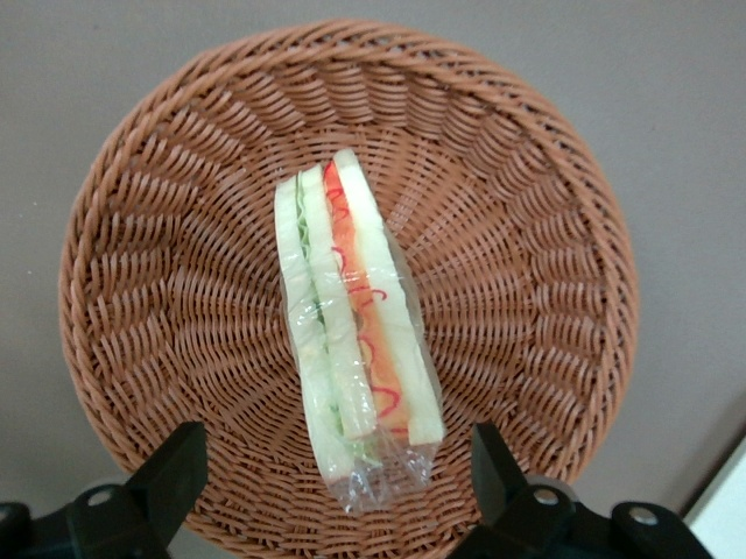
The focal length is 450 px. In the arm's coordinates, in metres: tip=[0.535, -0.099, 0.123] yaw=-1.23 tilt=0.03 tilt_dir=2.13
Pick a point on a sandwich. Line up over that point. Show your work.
Sandwich: pixel (351, 348)
Where the gripper would land: (342, 430)
Gap right in the picture ≈ 0.003 m
Gap up in the picture ≈ 0.029 m
Picture right, in the arm's axes = (cos(yaw), sin(yaw)) = (cos(-1.23), sin(-1.23)) = (0.334, -0.942)
Picture up, in the arm's axes = (-sin(yaw), cos(yaw)) = (0.942, 0.334)
Move = gap right × picture right + gap up × picture up = 0.003 × (0.334, -0.942) + 0.029 × (0.942, 0.334) = (0.028, 0.007) m
Goal = tip + move = (0.535, -0.099) + (0.028, 0.007) = (0.563, -0.092) m
Distance to move = √(0.028² + 0.007²) = 0.029 m
Lined up before moving (within 0.02 m)? 0.029 ≥ 0.02, so no
